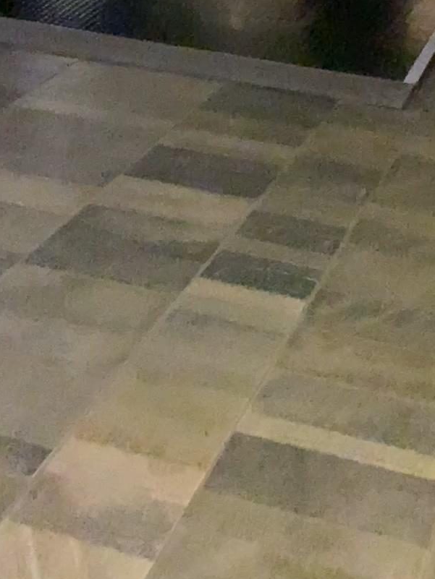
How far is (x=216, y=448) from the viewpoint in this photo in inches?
94.7

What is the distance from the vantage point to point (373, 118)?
409cm

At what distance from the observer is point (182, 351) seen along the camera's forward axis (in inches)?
107

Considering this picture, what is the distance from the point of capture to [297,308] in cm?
291

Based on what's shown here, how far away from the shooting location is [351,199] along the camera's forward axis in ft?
11.5

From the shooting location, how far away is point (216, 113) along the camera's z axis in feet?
13.4

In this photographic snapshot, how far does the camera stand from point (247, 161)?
3717 mm

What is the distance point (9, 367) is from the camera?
2.64 m

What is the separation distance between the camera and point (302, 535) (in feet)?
7.17
